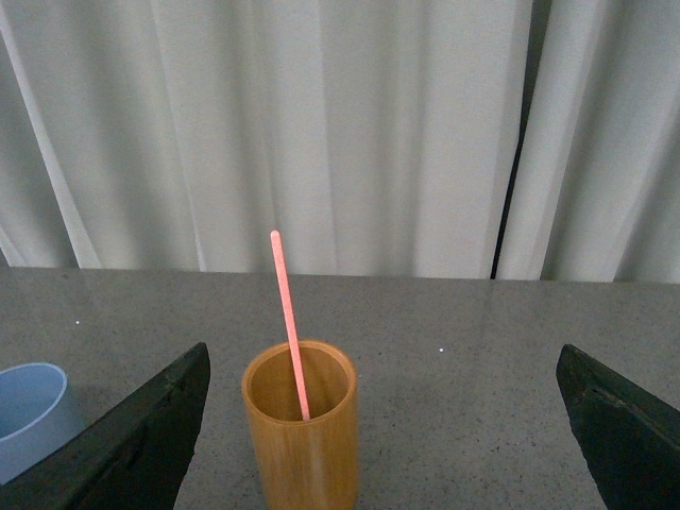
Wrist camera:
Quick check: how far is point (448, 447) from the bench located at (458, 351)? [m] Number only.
0.138
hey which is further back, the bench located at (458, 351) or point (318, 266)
point (318, 266)
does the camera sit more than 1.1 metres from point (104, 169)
No
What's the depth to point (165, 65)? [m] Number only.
0.500
